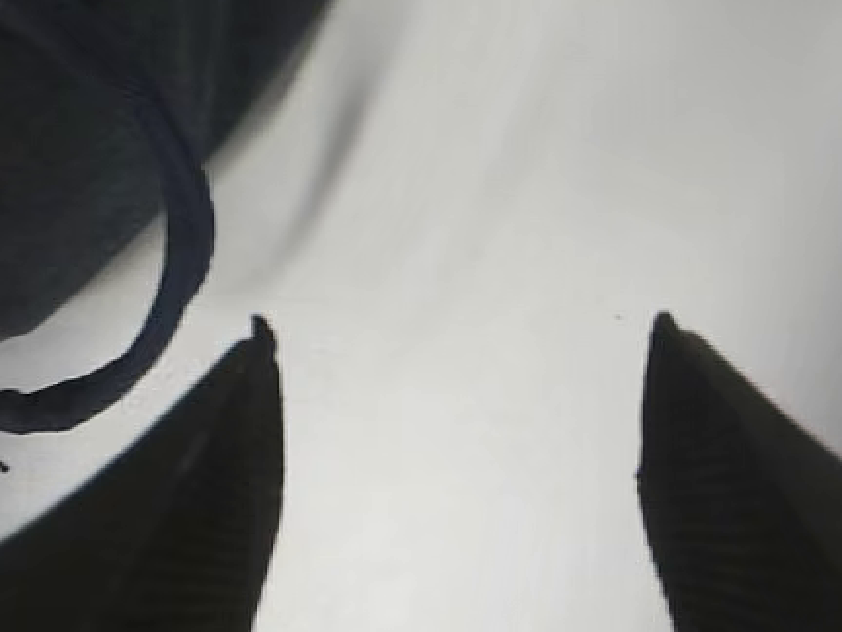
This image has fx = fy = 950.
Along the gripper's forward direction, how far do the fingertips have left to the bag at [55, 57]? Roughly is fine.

13 centimeters

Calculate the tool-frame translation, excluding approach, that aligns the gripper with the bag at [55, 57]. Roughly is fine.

10 centimeters left / 1 centimeter up

